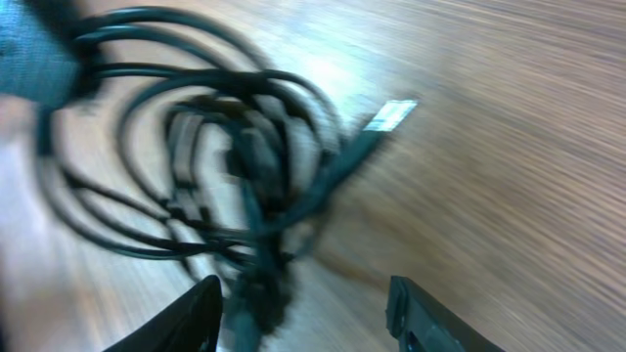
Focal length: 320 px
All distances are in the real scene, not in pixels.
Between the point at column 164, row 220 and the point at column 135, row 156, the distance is 8.4 centimetres.
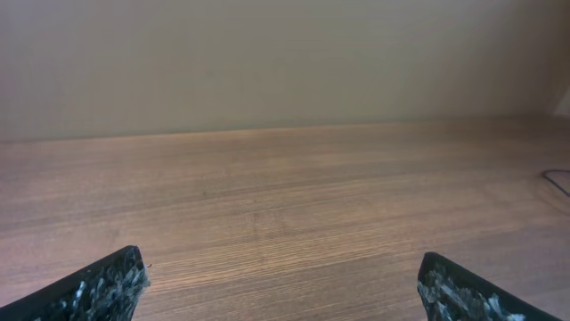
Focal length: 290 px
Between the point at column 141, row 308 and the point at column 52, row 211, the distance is 21.3 centimetres.
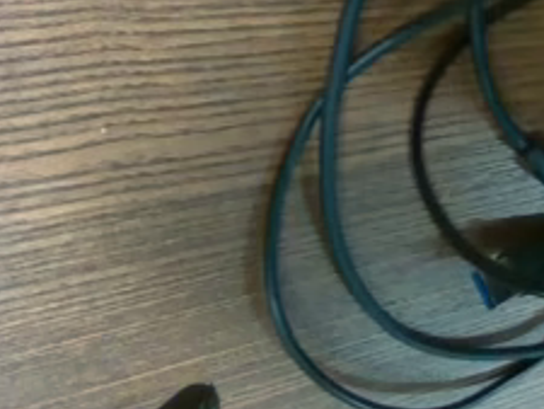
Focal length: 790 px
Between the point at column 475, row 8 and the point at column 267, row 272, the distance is 8.6 centimetres.
